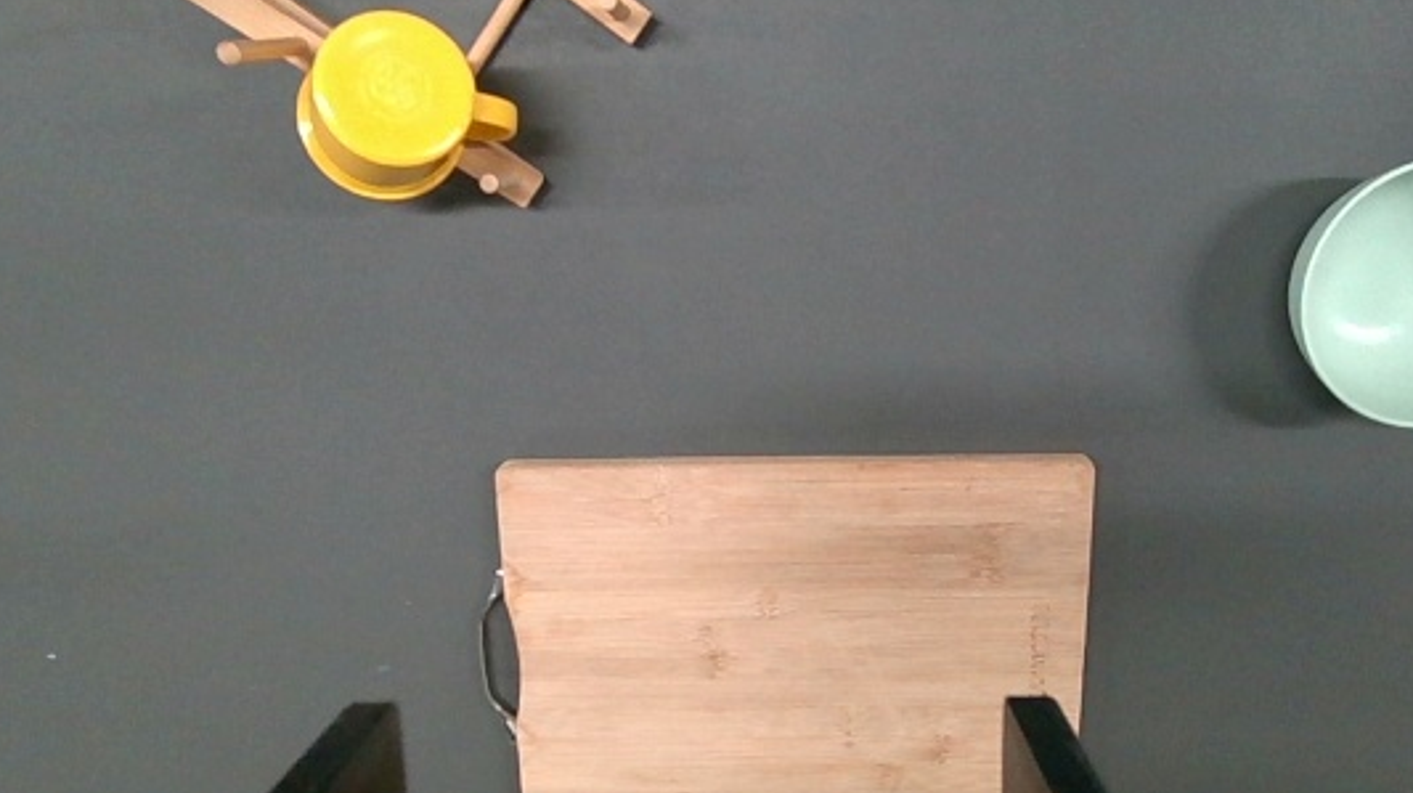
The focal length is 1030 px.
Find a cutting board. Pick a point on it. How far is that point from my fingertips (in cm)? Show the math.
Where the fingertips would meet: pixel (707, 766), depth: about 16.4 cm
Cutting board: pixel (772, 651), depth: about 59.1 cm
Ahead = object depth - fingertip depth = 59.1 - 16.4 = 42.7 cm
Right of the fingertips: about 1.1 cm
Down from the fingertips: about 9.5 cm
Distance = sqrt(ahead^2 + right^2 + down^2) = sqrt(42.7^2 + 1.1^2 + 9.5^2) = 43.8 cm
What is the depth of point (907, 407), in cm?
56.9
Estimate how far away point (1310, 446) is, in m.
0.570
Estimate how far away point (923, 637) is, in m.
0.587
